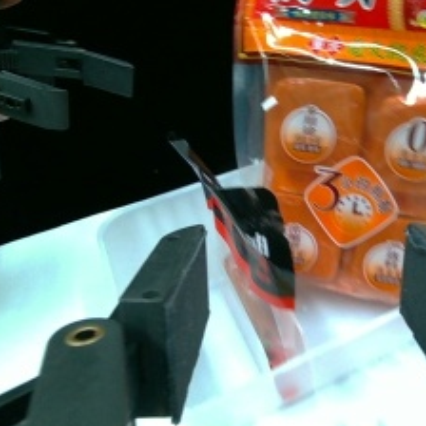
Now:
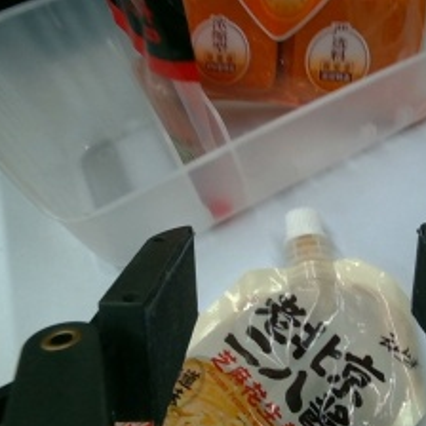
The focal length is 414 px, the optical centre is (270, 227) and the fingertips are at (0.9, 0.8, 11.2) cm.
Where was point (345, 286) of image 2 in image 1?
out of view
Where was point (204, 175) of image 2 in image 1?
[285, 376]
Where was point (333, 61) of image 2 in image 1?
[386, 268]
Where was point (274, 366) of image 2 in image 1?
out of view
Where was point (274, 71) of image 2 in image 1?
[336, 268]
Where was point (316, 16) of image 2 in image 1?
[376, 235]
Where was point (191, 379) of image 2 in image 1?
out of view
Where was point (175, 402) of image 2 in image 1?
out of view
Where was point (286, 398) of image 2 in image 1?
out of view
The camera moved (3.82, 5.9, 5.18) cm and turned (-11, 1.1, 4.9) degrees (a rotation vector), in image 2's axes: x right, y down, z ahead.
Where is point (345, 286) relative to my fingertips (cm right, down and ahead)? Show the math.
In image 1: out of view, so can't triangulate
Depth by eye ≈ 17.3 cm
Right of the camera = (x - centre x) × depth / focal length = (345 - 270) × 17.3 / 414 = 3.1 cm
Down from the camera = (y - centre y) × depth / focal length = (286 - 227) × 17.3 / 414 = 2.5 cm
From the fingertips = (right, down, depth) - fingertips = (3.1, 2.5, 17.3) - (0.9, 0.8, 11.2) = (2.2, 1.7, 6.1) cm
Would the fingertips close on that exact spot? no
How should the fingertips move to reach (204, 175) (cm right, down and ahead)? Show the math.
In image 1: (285, 376)
Lens distortion: small
Without the rotation = (285, 376) rotated by (11, -1.1, -4.9) degrees = (285, 290)
Shift in y = 290 - 175 = 115 px
Pixels from centre = 290 - 227 = 63 px
Depth = (focal length × move down - pixels from centre × move ahead) / shift = (414 × 5.9 - 63 × 5.18) / 115 = (2442.6 - 326.34) / 115 = 2116.26 / 115 = 18.4 cm
Right of the camera = (x - centre x) × depth / focal length = (204 - 270) × 18.4 / 414 = -2.9 cm
Down from the camera = (y - centre y) × depth / focal length = (175 - 227) × 18.4 / 414 = -2.3 cm
From the fingertips = (right, down, depth) - fingertips = (-2.9, -2.3, 18.4) - (0.9, 0.8, 11.2) = (-3.8, -3.1, 7.2) cm
Would the fingertips close on that exact spot? no
